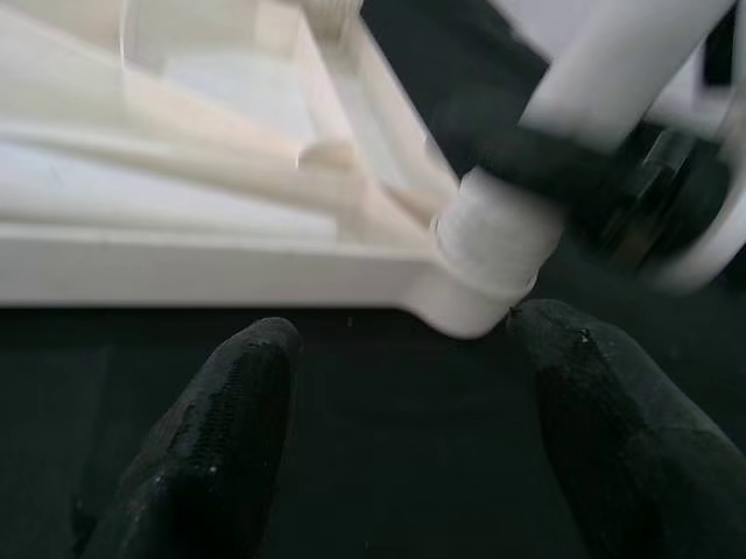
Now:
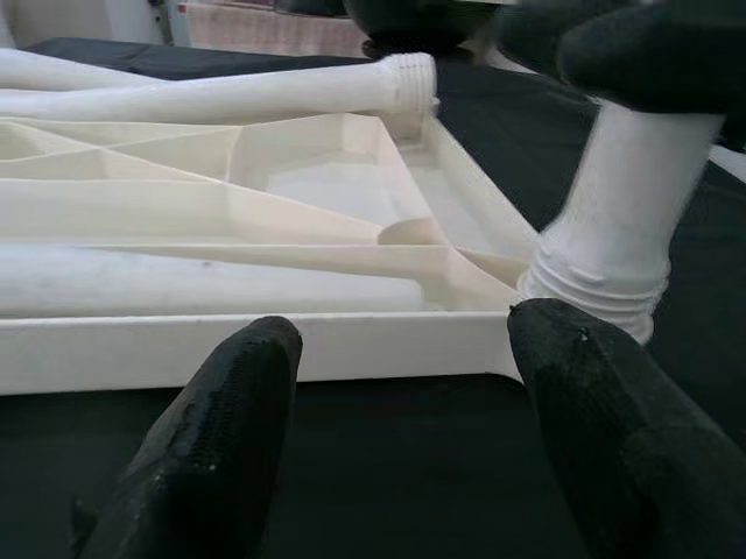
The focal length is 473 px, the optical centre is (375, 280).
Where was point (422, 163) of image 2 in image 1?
[342, 70]
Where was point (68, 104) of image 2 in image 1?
out of view
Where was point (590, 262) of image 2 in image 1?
[502, 219]
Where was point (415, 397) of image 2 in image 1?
[325, 326]
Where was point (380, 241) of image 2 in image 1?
[300, 165]
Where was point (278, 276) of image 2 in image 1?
[190, 191]
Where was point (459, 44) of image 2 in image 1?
out of view
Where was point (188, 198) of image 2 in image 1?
[71, 75]
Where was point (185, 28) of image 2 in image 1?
out of view
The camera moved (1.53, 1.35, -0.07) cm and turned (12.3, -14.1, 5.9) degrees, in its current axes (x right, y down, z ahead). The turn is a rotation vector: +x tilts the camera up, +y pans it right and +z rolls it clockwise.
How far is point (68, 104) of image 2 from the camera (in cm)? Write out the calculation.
Match in image 1: out of view, so can't triangulate
Estimated depth ≈ 35.1 cm
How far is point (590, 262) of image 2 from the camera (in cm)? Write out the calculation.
Match in image 1: (502, 219)
Lens distortion: small
Without the rotation = (502, 219) rotated by (-12.3, 14.1, -5.9) degrees = (635, 300)
Parallax in x = 635 - 590 = 45 px
Pixels from centre = 635 - 375 = 260 px
Depth = (focal length * move right - pixels from centre * move ahead) / parallax = (473 * 1.53 - 260 * (-0.07)) / 45 = (723.69 - (-18.2)) / 45 = 741.89 / 45 = 16.5 cm
